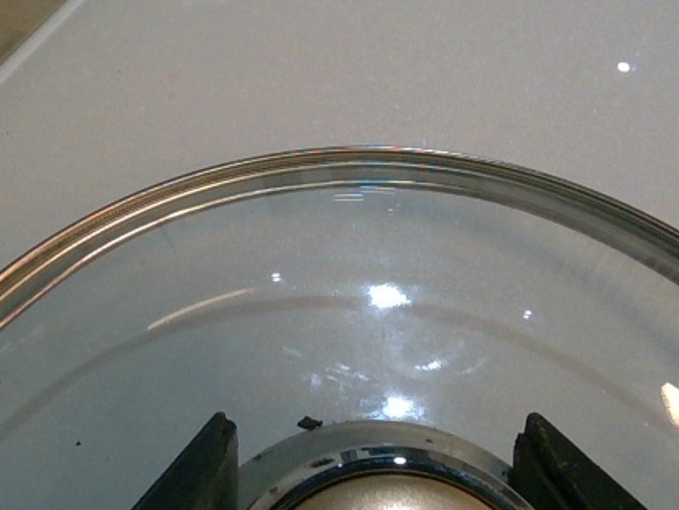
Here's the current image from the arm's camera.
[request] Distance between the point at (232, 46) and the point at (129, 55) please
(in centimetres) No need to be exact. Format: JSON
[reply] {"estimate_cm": 4}
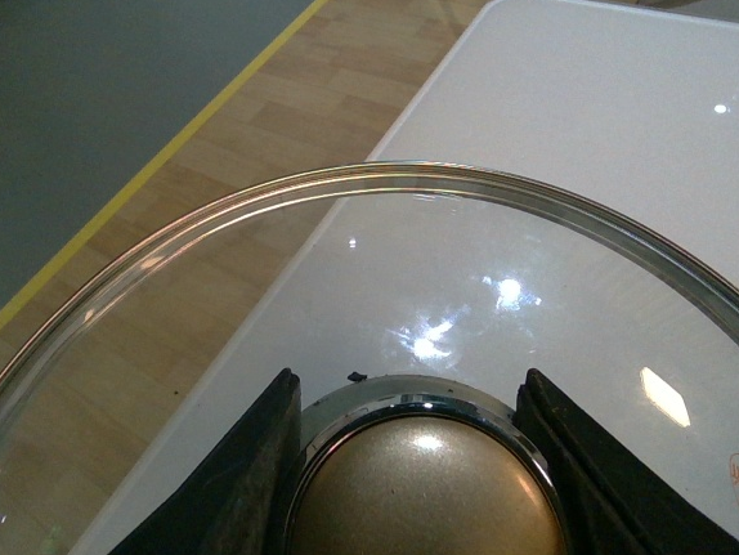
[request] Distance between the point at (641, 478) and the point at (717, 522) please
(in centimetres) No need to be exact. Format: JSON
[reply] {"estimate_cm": 26}
